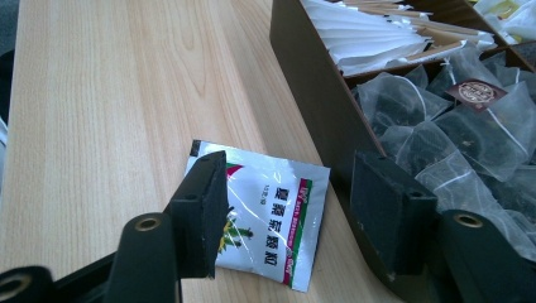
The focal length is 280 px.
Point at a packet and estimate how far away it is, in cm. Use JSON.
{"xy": [276, 186], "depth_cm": 16.0}
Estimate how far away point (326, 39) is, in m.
0.161
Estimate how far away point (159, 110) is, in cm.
19.0
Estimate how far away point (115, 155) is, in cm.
17.2
